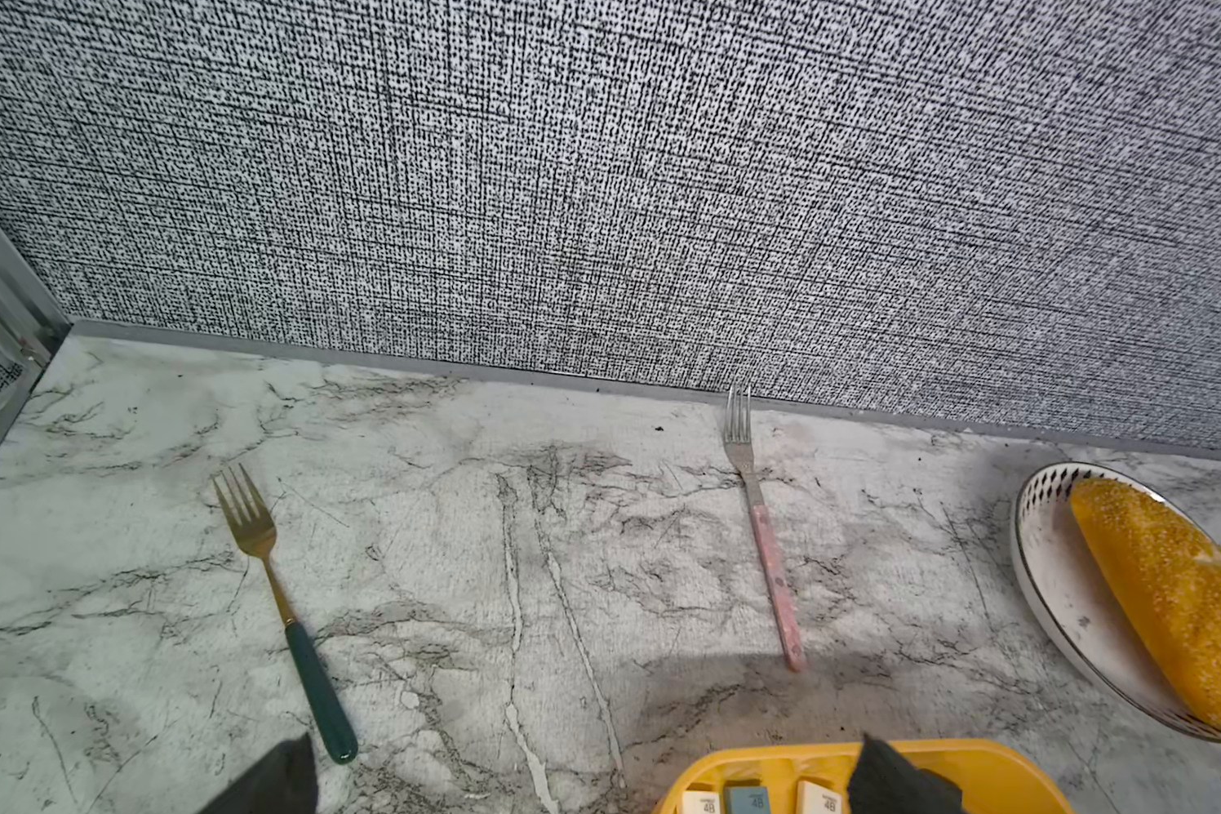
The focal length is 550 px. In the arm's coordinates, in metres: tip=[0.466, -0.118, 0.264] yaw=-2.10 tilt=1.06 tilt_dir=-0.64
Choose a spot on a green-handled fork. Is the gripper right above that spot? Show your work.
Green-handled fork: pixel (287, 627)
Spot straight below the gripper: (487, 813)
Offset right in the picture ≈ -0.125 m
Offset up in the picture ≈ 0.088 m
Picture right, in the arm's axes = (cos(yaw), sin(yaw)) = (cos(-2.10), sin(-2.10)) = (-0.505, -0.863)
Picture up, in the arm's axes = (-sin(yaw), cos(yaw)) = (0.863, -0.505)
Move = offset right × picture right + offset up × picture up = -0.125 × (-0.505, -0.863) + 0.088 × (0.863, -0.505) = (0.139, 0.063) m
Target = tip + move = (0.466, -0.118) + (0.139, 0.063) = (0.605, -0.055) m
Distance to move = √(0.139² + 0.063²) = 0.153 m
Lined up (within 0.02 m)? 0.153 ≥ 0.02, so no
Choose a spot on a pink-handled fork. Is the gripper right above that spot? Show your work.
Pink-handled fork: pixel (775, 583)
Spot straight below the gripper: (487, 813)
Offset right in the picture ≈ 0.195 m
Offset up in the picture ≈ 0.132 m
Picture right, in the arm's axes = (cos(yaw), sin(yaw)) = (cos(-2.10), sin(-2.10)) = (-0.505, -0.863)
Picture up, in the arm's axes = (-sin(yaw), cos(yaw)) = (0.863, -0.505)
Move = offset right × picture right + offset up × picture up = 0.195 × (-0.505, -0.863) + 0.132 × (0.863, -0.505) = (0.015, -0.235) m
Target = tip + move = (0.466, -0.118) + (0.015, -0.235) = (0.481, -0.353) m
Distance to move = √(0.015² + (-0.235)²) = 0.235 m
Lined up (within 0.02 m)? 0.235 ≥ 0.02, so no
